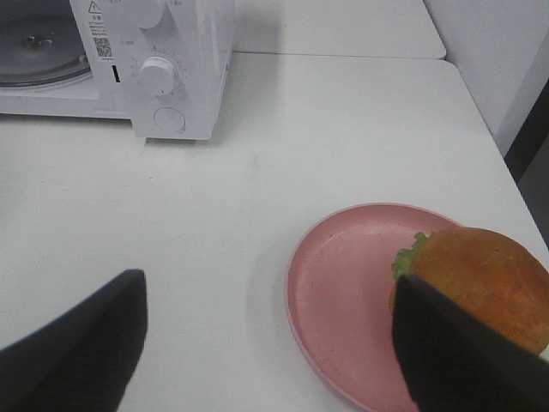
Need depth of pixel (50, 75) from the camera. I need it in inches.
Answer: It's about 20.7 in away.
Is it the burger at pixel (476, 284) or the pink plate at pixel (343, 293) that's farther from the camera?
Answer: The pink plate is the farther one.
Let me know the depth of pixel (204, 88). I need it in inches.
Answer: 18.1 in, roughly.
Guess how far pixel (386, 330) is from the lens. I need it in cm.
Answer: Looks like 35.8 cm.
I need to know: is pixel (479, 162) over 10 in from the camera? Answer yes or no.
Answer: yes
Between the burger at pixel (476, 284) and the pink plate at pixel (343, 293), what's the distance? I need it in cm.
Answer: That's roughly 13.7 cm.
